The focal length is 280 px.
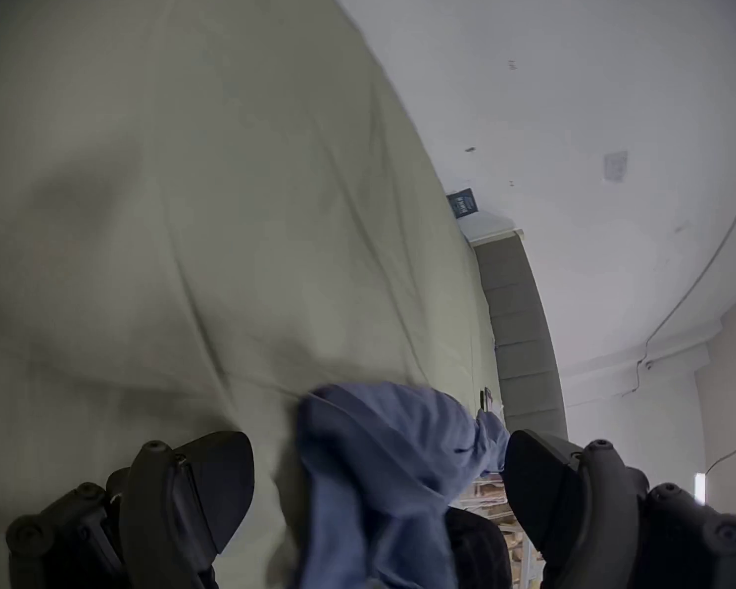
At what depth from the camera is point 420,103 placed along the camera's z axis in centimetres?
93.5

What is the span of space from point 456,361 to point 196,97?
1.817 ft

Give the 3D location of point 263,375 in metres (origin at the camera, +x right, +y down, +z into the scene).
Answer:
(-0.048, 0.037, 0.120)

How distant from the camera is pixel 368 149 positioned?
33.5 cm

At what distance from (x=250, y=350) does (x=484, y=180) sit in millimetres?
1417

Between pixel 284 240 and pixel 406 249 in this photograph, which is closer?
pixel 284 240

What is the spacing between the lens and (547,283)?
2.00 m

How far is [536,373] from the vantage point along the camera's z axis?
3.429 ft

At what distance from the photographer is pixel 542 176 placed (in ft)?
3.85

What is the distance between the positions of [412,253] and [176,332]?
13.83 inches

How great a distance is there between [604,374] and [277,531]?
5251 mm

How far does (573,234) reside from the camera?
4.905 feet

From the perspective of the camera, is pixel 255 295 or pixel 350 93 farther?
pixel 350 93

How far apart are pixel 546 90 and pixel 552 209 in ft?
2.41

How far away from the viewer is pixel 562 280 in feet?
6.36

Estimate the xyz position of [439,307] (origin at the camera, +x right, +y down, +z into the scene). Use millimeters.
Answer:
(125, 22, 481)

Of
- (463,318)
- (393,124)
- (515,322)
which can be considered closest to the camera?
(393,124)

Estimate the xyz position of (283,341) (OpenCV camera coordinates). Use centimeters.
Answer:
(-4.3, 2.4, 13.8)

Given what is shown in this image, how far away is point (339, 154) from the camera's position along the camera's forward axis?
0.830ft

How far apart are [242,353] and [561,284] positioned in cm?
251.3

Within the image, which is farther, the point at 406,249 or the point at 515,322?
the point at 515,322

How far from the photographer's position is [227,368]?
0.10 meters

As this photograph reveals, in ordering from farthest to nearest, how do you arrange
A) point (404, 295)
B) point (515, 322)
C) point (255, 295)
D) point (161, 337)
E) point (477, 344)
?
1. point (515, 322)
2. point (477, 344)
3. point (404, 295)
4. point (255, 295)
5. point (161, 337)
